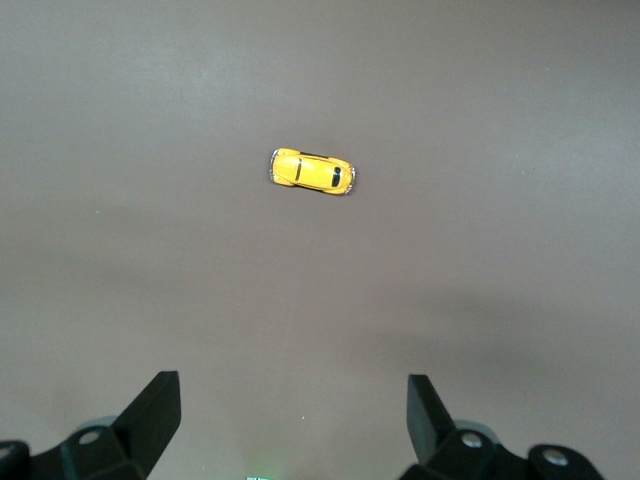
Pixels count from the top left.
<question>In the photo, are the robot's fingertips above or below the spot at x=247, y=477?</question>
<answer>above</answer>
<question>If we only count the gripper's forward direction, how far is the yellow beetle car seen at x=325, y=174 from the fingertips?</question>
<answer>13.8 in</answer>
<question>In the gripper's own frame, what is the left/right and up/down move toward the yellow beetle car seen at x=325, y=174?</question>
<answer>0.7 in right, then 4.2 in up</answer>
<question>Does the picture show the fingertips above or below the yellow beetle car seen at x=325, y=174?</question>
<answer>below</answer>
